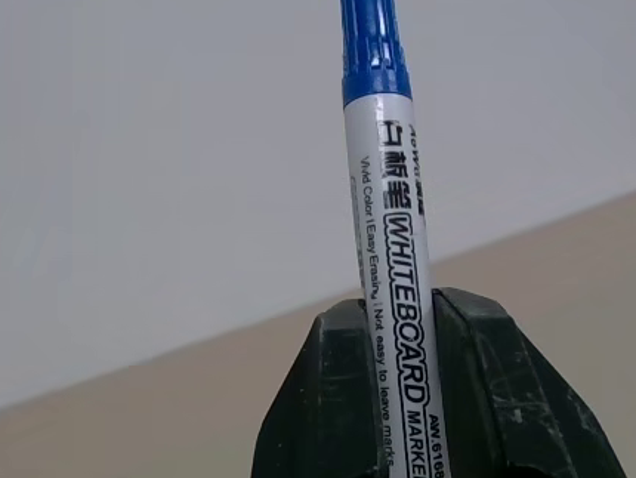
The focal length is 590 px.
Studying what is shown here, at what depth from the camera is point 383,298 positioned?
0.093 metres

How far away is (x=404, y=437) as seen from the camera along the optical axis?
3.41 inches

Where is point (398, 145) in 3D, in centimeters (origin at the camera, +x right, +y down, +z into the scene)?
(1.3, -1.6, 9.8)

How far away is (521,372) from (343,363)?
2.2 centimetres

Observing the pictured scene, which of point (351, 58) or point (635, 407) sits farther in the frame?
point (635, 407)

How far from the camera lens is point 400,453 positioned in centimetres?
8.6

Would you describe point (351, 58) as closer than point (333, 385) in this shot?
No

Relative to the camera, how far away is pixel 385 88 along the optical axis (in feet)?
0.325

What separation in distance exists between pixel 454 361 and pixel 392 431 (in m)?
0.015

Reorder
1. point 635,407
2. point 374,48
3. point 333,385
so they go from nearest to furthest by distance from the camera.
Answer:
point 333,385
point 374,48
point 635,407

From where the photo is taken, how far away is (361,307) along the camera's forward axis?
0.313ft

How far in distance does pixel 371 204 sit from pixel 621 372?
1.241 ft

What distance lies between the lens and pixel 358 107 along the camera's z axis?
0.326ft

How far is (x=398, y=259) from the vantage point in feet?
0.309

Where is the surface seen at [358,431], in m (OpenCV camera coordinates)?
(0.004, 0.021, 0.064)

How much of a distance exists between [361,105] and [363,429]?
0.056 meters

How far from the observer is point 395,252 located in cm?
9.5

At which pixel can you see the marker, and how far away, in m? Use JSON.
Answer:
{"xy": [389, 264], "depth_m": 0.094}
